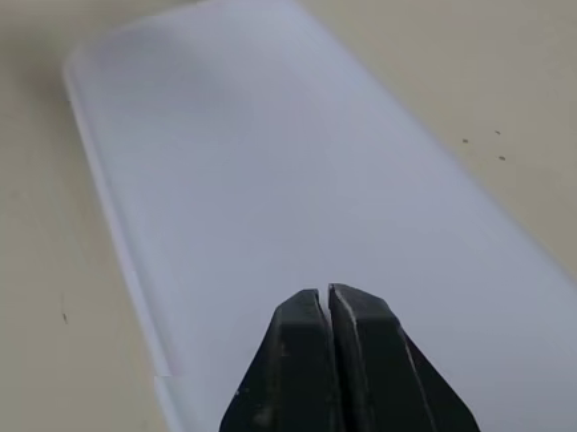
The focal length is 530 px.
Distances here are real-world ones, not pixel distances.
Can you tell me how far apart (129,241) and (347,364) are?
97mm

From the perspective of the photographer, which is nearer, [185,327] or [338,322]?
[338,322]

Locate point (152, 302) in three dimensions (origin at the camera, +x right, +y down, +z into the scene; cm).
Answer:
(-3.6, 2.3, 13.7)

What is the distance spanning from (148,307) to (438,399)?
0.299ft

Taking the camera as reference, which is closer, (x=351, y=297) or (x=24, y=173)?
(x=351, y=297)

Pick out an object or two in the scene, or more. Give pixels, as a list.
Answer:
- lid (321, 185)

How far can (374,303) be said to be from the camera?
0.08 metres

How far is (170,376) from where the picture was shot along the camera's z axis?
0.412ft

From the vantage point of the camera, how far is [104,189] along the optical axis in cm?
16.8

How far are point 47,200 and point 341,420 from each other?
144 millimetres

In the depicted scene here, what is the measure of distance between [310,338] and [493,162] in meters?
0.11

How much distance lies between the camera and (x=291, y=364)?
0.07m

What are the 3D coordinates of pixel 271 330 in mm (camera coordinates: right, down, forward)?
(-3, 18, 79)

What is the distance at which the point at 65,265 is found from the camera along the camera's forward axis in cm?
15.4

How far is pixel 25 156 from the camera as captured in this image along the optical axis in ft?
0.62

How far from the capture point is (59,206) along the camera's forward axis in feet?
0.56

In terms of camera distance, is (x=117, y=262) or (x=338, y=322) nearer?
(x=338, y=322)

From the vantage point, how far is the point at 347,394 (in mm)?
69
